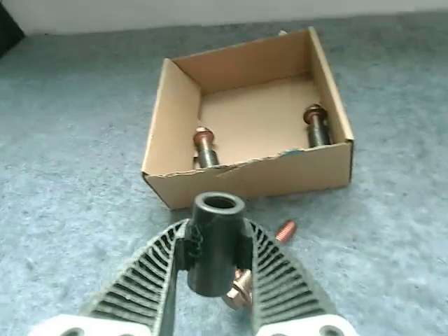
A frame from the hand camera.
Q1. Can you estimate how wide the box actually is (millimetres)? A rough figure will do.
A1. 153

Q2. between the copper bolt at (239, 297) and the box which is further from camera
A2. box

